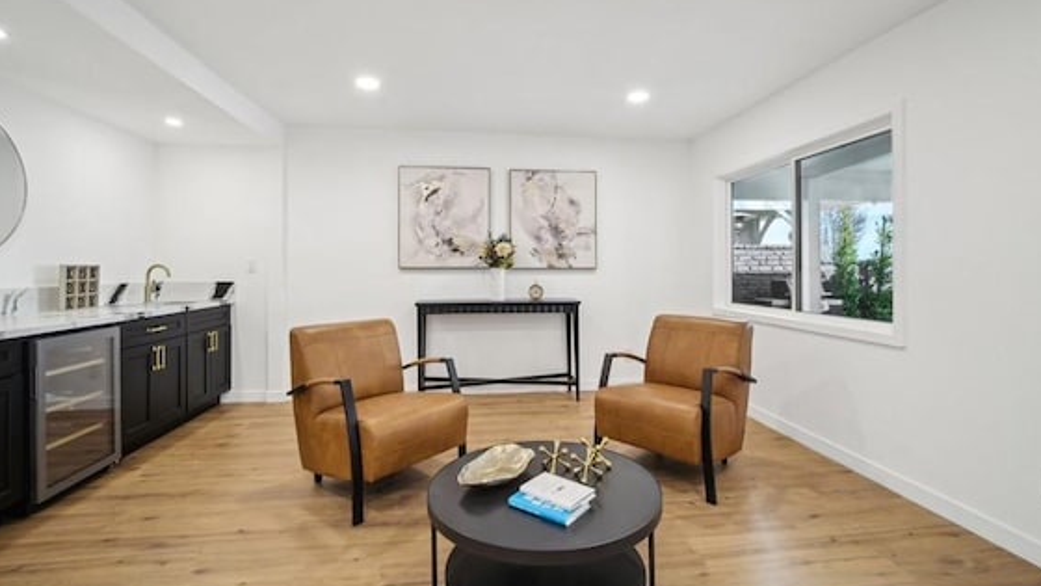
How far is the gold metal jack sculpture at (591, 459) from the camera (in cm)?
188.9
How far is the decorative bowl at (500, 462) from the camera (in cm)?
179.7
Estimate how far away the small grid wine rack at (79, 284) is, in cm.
323.2
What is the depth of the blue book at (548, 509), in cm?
156.0
